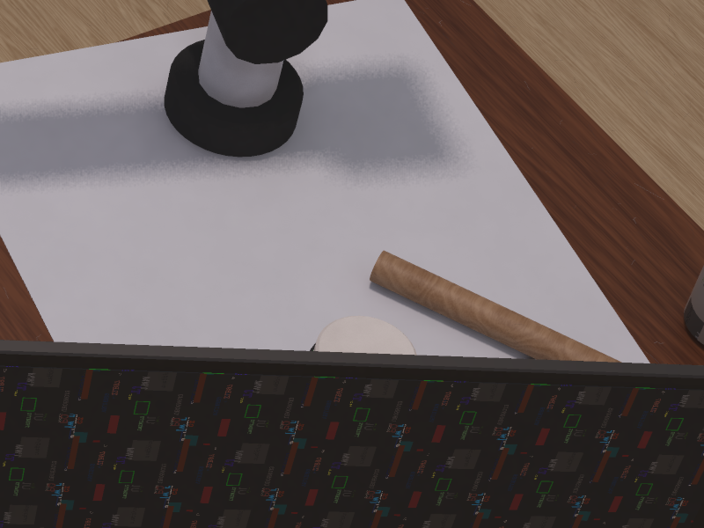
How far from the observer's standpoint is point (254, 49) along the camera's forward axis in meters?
1.854

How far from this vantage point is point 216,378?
3.687 feet

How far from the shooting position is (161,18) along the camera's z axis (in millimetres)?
3161

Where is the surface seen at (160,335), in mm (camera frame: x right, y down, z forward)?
(-136, 51, 1792)

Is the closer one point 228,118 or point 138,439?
point 138,439

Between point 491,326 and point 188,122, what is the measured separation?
28.3 centimetres

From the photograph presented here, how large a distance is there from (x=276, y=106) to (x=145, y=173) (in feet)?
0.374

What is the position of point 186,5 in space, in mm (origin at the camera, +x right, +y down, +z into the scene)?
(-209, -326, 3188)

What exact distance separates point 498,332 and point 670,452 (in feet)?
2.078

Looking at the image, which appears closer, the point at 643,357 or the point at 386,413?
the point at 386,413

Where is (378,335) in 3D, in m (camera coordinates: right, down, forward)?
(0.018, 0.048, 1.679)

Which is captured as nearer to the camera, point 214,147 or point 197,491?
point 197,491

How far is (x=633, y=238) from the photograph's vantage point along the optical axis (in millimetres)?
1958

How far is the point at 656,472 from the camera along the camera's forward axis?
1218 mm

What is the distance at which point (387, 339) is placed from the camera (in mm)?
1679

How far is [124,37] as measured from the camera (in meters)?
3.125

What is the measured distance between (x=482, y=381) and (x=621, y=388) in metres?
0.067

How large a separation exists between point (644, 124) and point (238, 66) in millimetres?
1401

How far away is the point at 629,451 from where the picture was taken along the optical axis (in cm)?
120.2

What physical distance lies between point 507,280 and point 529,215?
75 mm

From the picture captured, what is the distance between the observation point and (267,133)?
1.915 metres
